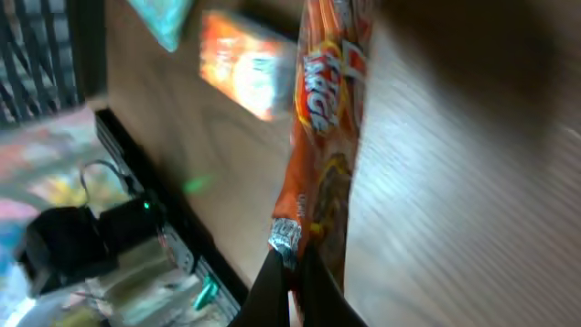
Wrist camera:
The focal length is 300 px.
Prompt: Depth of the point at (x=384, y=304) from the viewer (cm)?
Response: 22

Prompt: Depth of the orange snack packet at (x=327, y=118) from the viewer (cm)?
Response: 10

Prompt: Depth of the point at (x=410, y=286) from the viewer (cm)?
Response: 20

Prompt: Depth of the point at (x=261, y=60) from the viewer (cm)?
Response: 19

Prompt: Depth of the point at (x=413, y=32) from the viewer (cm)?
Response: 15

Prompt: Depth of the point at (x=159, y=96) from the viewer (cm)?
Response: 35

